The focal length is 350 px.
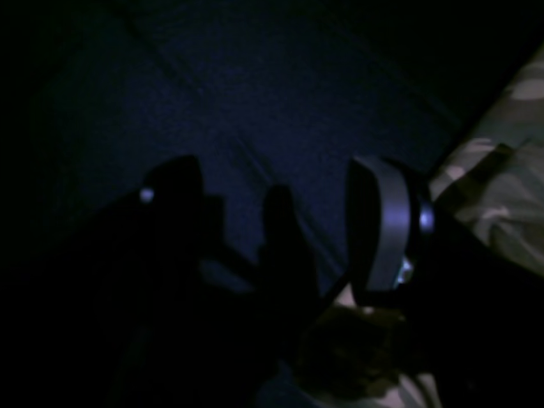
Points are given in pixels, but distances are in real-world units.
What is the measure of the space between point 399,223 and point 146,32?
238 millimetres

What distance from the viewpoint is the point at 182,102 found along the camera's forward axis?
0.763 ft

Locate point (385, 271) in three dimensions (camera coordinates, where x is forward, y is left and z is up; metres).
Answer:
(0.078, -0.026, -0.015)

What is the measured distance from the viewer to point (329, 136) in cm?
22.0

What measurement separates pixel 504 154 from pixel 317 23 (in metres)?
0.144

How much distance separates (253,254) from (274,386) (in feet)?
0.252

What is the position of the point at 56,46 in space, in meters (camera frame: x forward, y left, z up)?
(0.249, 0.152, 0.111)

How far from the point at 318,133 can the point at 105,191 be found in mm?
143

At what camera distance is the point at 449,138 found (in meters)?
0.214

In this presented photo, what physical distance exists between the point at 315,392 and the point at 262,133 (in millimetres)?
154

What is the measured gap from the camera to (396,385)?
6.80 inches

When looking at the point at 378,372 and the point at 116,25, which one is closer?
the point at 378,372

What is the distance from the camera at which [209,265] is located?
0.702ft

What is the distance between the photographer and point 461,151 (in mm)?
205

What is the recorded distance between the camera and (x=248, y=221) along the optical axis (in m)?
0.216

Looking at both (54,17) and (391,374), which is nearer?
(391,374)

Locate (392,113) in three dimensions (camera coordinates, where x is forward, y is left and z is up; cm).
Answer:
(21.9, -7.7, 5.8)

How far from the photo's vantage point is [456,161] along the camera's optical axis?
20.4 cm

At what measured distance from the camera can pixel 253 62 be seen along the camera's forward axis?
0.232 m

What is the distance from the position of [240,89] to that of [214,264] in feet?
0.378
